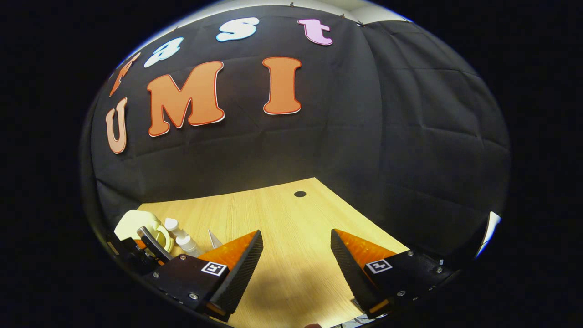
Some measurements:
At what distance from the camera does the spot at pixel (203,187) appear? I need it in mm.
602 mm
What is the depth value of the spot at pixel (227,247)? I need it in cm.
9.9 cm
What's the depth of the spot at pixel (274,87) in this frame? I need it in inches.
20.0 in
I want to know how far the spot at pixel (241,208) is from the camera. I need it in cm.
54.4 cm
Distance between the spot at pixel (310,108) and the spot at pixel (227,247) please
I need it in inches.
25.9 in
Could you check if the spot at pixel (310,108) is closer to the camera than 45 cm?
no
